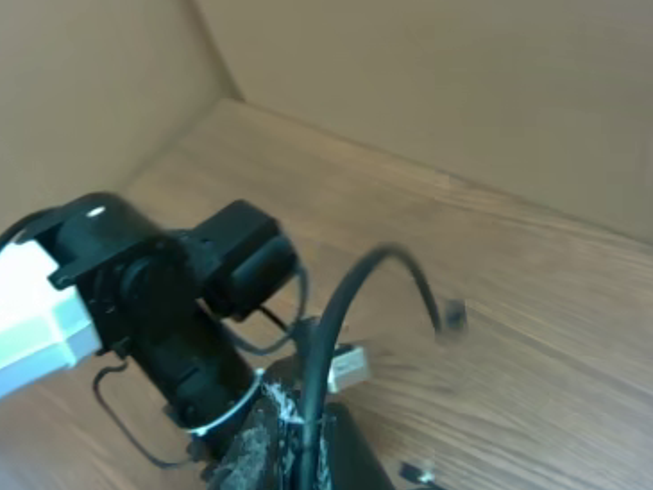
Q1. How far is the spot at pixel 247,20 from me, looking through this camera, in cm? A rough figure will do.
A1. 85 centimetres.

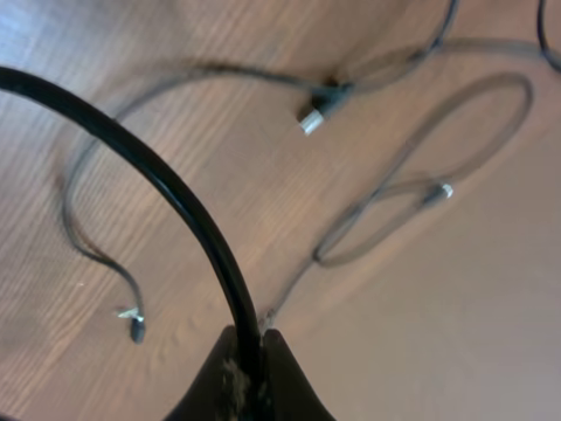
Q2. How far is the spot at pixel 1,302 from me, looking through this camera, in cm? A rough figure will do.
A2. 21 centimetres.

